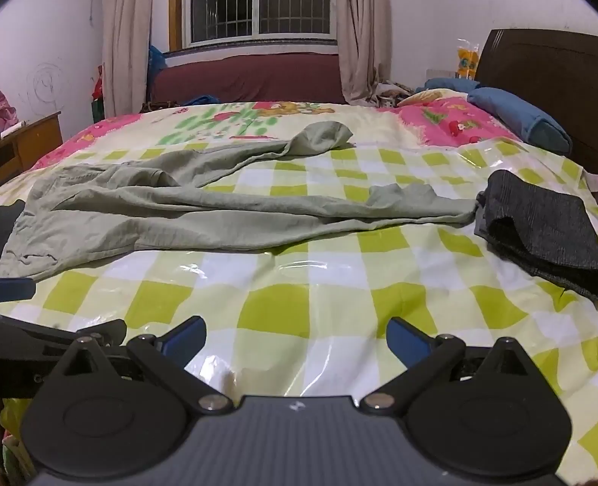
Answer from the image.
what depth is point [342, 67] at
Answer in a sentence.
The z-distance from the camera to point [342, 67] is 1768 millimeters.

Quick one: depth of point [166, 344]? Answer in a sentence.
Measured from the camera, point [166, 344] is 90 millimeters away.

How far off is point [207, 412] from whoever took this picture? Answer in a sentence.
The estimated depth of point [207, 412] from the camera is 50 millimeters.

